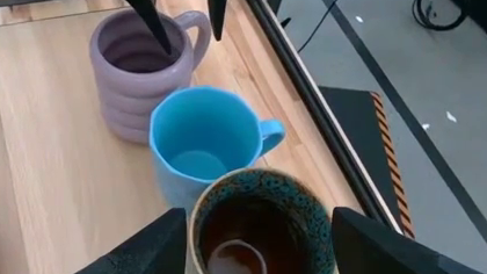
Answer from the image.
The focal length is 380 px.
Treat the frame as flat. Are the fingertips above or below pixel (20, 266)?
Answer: above
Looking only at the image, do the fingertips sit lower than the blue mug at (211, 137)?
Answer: yes
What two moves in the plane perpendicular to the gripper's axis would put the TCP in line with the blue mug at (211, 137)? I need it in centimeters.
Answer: 2.7 to the left, 5.2 down
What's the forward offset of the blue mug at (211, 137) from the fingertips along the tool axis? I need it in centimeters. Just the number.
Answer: 24.7
